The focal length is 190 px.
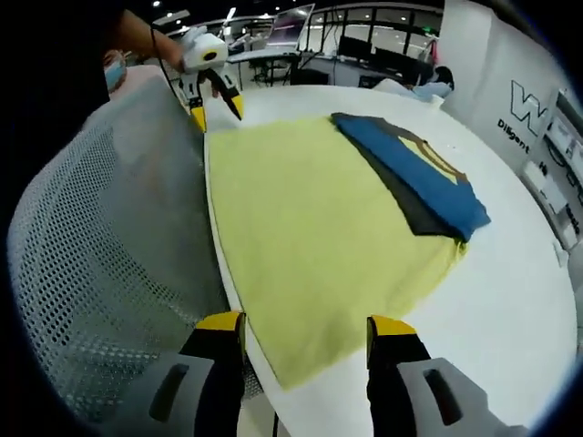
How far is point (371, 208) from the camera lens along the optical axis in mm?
211

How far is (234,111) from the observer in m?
0.281

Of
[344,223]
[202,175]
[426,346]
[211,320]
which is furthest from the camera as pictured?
[202,175]

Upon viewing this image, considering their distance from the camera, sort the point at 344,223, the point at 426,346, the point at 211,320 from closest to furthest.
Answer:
the point at 211,320 < the point at 426,346 < the point at 344,223

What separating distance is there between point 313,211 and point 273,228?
46 millimetres

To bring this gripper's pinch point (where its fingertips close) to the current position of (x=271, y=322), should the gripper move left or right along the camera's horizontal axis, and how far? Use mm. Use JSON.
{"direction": "left", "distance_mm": 35}

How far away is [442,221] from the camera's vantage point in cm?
19.9

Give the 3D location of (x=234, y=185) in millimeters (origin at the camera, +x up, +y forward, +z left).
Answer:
(52, 220, 82)

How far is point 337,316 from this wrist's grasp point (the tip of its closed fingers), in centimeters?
2.6

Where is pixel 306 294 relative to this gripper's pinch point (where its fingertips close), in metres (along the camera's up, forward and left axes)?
(0.001, 0.023, 0.008)

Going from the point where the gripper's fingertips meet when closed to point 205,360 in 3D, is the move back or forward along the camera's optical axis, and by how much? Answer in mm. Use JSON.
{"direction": "back", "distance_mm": 70}

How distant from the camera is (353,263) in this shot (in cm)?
16.9

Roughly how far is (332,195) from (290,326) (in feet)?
0.484

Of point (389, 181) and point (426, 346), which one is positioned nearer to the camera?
point (426, 346)

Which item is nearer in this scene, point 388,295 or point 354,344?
point 354,344

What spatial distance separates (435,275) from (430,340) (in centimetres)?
6.9

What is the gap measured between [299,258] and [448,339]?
173 mm

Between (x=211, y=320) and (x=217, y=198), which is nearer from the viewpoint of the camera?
(x=211, y=320)

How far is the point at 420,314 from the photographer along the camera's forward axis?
14.1 cm

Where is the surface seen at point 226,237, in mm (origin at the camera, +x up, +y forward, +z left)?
(-9, 177, 73)

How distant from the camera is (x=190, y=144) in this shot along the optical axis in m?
0.251

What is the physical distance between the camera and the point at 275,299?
5.73 inches

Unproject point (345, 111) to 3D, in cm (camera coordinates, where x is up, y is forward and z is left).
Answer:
(28.4, 40.1, -10.6)

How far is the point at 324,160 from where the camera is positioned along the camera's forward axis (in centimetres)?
25.9

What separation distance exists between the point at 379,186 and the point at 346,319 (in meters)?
0.173

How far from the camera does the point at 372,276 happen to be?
162 mm

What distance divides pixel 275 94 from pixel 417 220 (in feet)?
1.680
